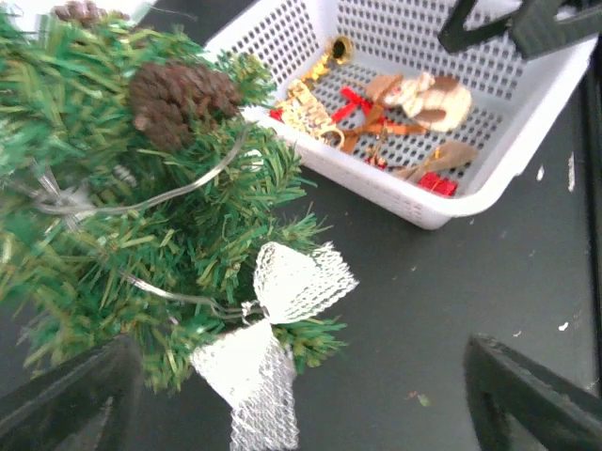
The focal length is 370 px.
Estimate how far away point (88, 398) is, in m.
0.07
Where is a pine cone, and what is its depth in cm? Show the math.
Location: (172, 94)
Opposite edges: (131, 106), (237, 106)
Apparent size = 237 - 131 = 106 px
Real size ≈ 4.5 cm
Depth = focal length × real size / apparent size = 370 × 4.5 / 106 = 15.7 cm
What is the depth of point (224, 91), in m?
0.16
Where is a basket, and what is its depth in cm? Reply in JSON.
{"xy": [521, 96], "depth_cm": 40.6}
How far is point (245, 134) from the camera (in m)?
0.17
